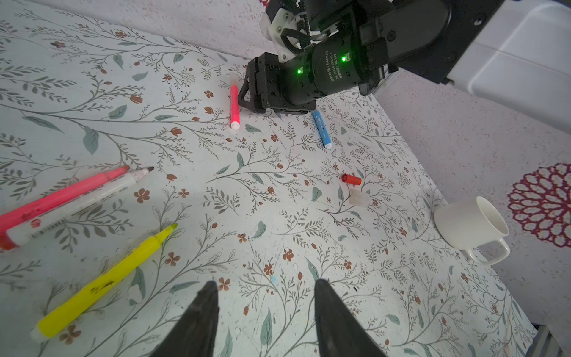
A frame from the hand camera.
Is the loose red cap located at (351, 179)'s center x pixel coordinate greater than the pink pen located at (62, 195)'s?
Yes.

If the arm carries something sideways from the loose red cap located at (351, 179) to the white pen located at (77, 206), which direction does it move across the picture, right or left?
Left.

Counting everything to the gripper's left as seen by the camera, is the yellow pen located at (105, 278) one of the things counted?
Yes.

